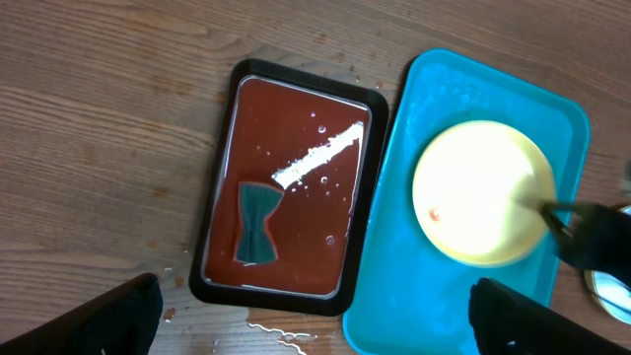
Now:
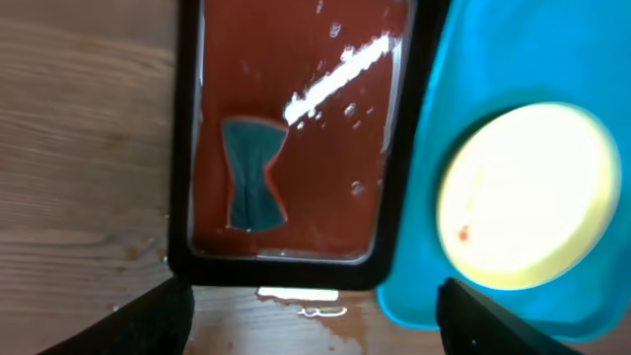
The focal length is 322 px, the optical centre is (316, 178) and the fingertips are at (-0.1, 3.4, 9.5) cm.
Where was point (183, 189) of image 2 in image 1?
[205, 231]
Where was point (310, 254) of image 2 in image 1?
[292, 288]
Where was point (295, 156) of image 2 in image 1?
[287, 212]
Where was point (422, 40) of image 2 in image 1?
[375, 139]
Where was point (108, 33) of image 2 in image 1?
[170, 120]
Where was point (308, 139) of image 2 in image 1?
[296, 200]
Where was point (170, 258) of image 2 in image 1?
[188, 282]
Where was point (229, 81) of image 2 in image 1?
[246, 156]
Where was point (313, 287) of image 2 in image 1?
[292, 313]
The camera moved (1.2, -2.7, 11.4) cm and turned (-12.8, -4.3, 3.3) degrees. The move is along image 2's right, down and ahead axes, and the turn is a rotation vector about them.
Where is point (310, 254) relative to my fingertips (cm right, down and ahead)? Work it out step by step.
Match in image 1: (292, 288)
Lens distortion: small
With the camera's turn undone = (292, 288) rotated by (12.8, 4.3, -3.3) degrees = (321, 212)
Disparity in y = 212 − 254 = -42 px
Pixels from centre = 212 − 178 = 34 px
Depth = (focal length × move down − pixels from centre × move ahead) / disparity = (322 × (-2.7) − 34 × 11.4) / (-42) = (-869.4 − 387.6) / (-42) = -1257 / (-42) = 29.9 cm
Right of the camera = (x − centre x) × depth / focal length = (310 − 316) × 29.9 / 322 = -0.6 cm
Down from the camera = (y − centre y) × depth / focal length = (254 − 178) × 29.9 / 322 = 7.1 cm
From the fingertips = (right, down, depth) − fingertips = (-0.6, 7.1, 29.9) − (-0.1, 3.4, 9.5) = (-0.5, 3.7, 20.4) cm
Is that point where the fingertips would close? no
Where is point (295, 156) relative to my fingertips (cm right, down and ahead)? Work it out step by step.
Match in image 1: (287, 212)
Lens distortion: small
With the camera's turn undone = (287, 212) rotated by (12.8, 4.3, -3.3) degrees = (311, 141)
Disparity in x = 311 − 295 = 16 px
Pixels from centre = 311 − 316 = -5 px
Depth = (focal length × move right − pixels from centre × move ahead) / disparity = (322 × 1.2 − (-5) × 11.4) / 16 = (386.4 − (-57)) / 16 = 443.4 / 16 = 27.7 cm
Right of the camera = (x − centre x) × depth / focal length = (295 − 316) × 27.7 / 322 = -1.8 cm
Down from the camera = (y − centre y) × depth / focal length = (156 − 178) × 27.7 / 322 = -1.9 cm
From the fingertips = (right, down, depth) − fingertips = (-1.8, -1.9, 27.7) − (-0.1, 3.4, 9.5) = (-1.7, -5.3, 18.2) cm
Is that point where the fingertips would close? no
